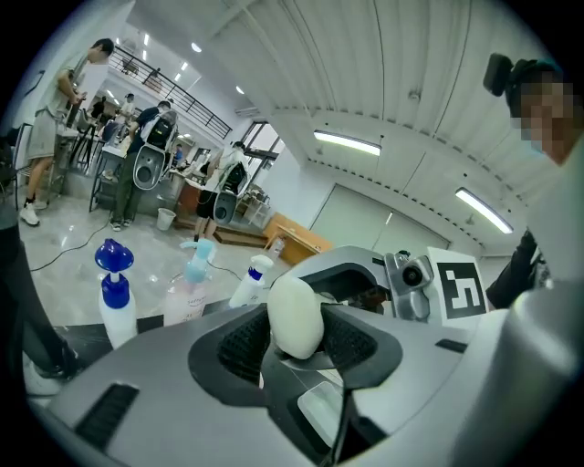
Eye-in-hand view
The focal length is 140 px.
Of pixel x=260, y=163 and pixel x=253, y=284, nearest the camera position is pixel x=253, y=284.
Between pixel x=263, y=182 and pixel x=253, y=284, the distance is 489 centimetres.
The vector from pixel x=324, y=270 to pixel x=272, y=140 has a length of 664 centimetres.
